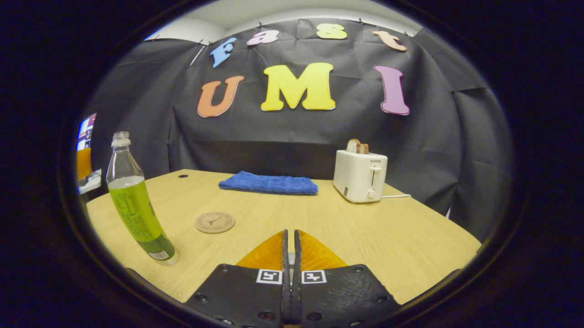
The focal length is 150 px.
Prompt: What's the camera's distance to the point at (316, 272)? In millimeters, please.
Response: 66

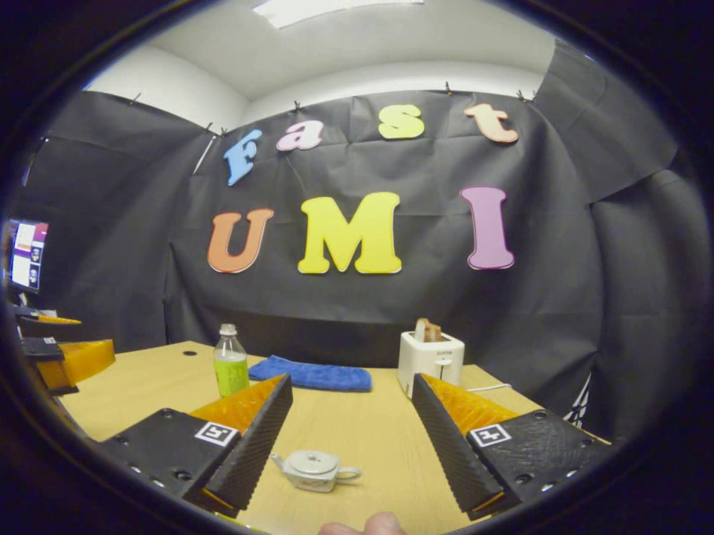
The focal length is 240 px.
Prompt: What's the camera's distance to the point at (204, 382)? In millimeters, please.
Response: 446

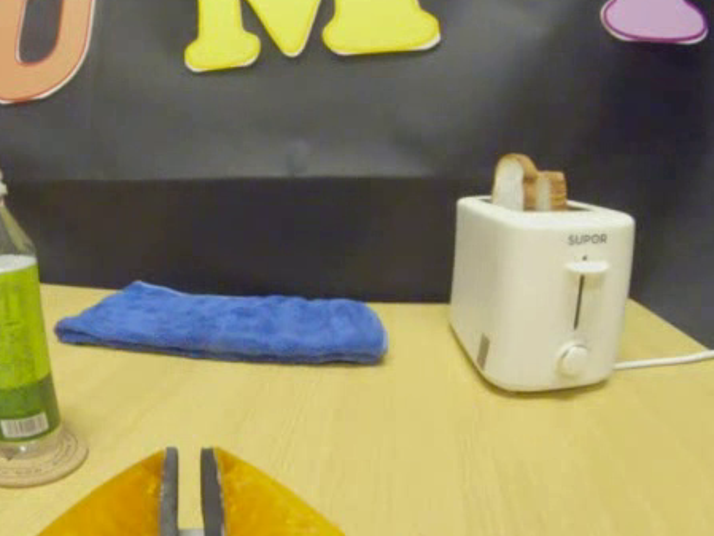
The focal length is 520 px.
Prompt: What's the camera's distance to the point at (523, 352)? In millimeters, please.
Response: 396

